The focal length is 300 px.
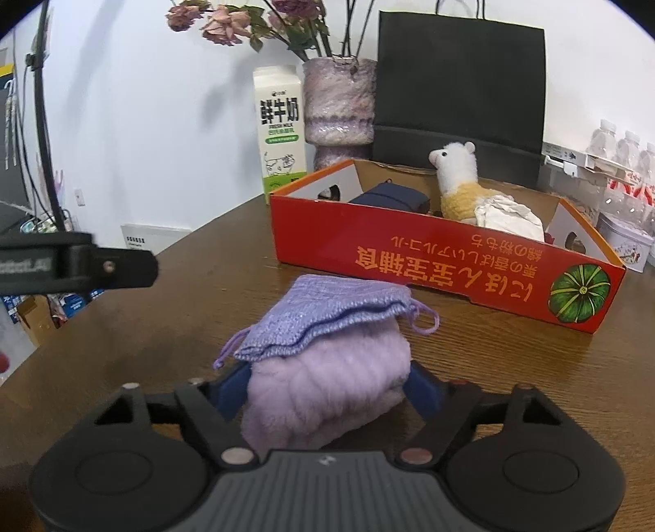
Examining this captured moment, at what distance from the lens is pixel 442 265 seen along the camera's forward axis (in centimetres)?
23.3

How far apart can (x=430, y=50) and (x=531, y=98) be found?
0.516 ft

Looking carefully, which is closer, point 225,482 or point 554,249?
point 225,482

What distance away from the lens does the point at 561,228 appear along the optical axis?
30.8cm

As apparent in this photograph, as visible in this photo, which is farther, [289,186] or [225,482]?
[289,186]

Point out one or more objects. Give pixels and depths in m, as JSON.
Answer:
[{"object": "black paper bag", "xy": [460, 82], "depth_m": 0.320}, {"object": "brown wooden bench", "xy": [511, 368], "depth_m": 0.180}, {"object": "knitted purple pouch", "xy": [331, 315], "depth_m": 0.127}, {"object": "dark navy pouch", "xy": [389, 199], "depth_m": 0.300}, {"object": "crumpled white cloth", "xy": [510, 216], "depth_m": 0.245}, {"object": "milk carton", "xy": [281, 131], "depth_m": 0.413}]

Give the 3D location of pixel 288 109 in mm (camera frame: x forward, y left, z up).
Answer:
(397, 60, 281)

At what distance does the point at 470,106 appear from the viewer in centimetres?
33.3

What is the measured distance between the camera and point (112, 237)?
1.025m

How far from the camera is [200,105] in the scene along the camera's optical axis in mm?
595

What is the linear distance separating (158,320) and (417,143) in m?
0.401

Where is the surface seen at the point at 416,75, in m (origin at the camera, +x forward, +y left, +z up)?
(0.340, -0.126, 0.314)

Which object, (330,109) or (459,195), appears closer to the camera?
(459,195)

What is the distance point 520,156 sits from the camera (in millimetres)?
335

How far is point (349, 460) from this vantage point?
0.182 feet

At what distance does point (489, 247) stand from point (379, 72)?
1.084ft

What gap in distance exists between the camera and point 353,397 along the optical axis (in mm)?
110

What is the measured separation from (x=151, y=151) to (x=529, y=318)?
3.178 ft
